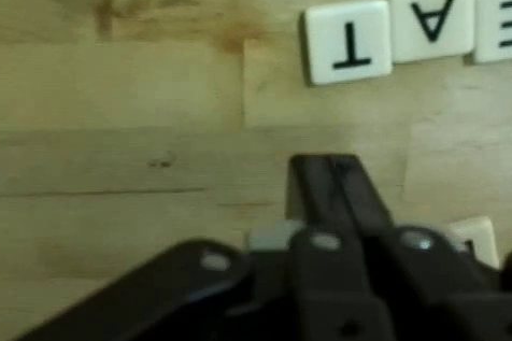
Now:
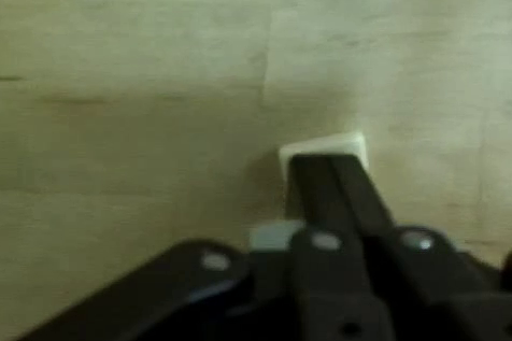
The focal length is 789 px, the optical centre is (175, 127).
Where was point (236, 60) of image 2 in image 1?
[381, 166]
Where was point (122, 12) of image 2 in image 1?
[288, 134]
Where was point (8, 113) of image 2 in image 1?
[194, 216]
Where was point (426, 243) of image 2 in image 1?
on the gripper
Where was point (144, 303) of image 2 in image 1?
on the gripper
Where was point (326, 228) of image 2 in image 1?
on the gripper
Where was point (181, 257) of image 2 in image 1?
on the gripper
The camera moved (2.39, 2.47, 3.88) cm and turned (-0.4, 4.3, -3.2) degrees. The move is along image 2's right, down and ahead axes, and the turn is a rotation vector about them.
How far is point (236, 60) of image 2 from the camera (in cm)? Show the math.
Same point in image 1: (381, 166)
Lens distortion: small
Without the rotation = (381, 166) rotated by (0.4, -4.3, 3.2) degrees = (317, 169)
Shift in y = 169 - 60 = 109 px
Pixels from centre = 169 - 127 = 42 px
Depth = (focal length * move down - pixels from centre * move ahead) / shift = (789 * 2.47 - 42 * 3.88) / 109 = (1948.83 - 162.96) / 109 = 1785.87 / 109 = 16.4 cm
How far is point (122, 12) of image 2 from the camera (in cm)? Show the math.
Same point in image 1: (288, 134)
Lens distortion: small
Without the rotation = (288, 134) rotated by (0.4, -4.3, 3.2) degrees = (228, 133)
Shift in y = 133 - 12 = 121 px
Pixels from centre = 133 - 127 = 6 px
Depth = (focal length * move down - pixels from centre * move ahead) / shift = (789 * 2.47 - 6 * 3.88) / 121 = (1948.83 - 23.28) / 121 = 1925.55 / 121 = 15.9 cm
